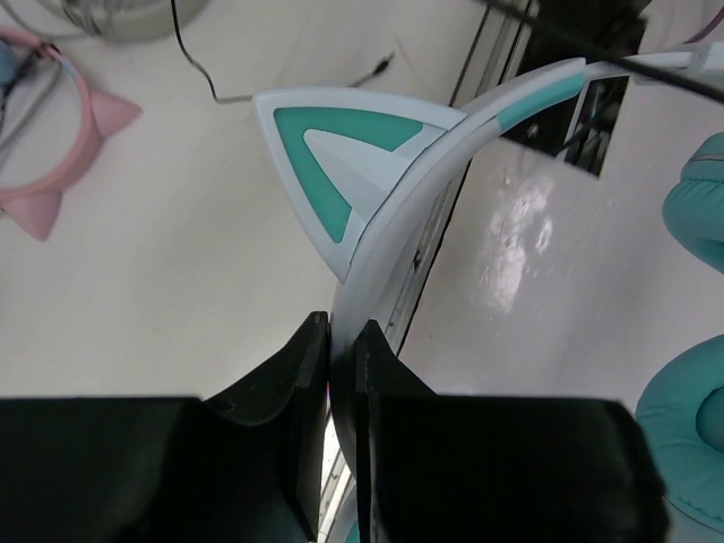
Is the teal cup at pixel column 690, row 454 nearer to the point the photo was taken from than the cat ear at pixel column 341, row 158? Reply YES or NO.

NO.

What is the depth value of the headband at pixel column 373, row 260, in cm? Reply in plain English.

The range from the camera to the headband at pixel column 373, row 260 is 11.6 cm.

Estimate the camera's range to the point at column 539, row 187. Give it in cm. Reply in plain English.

From the lens, the point at column 539, row 187 is about 45.7 cm away.

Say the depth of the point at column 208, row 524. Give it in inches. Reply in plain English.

The point at column 208, row 524 is at a depth of 1.8 in.

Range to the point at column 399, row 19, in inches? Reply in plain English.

Relative to the camera, the point at column 399, row 19 sits at a depth of 19.5 in.

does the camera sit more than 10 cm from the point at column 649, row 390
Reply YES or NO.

YES.

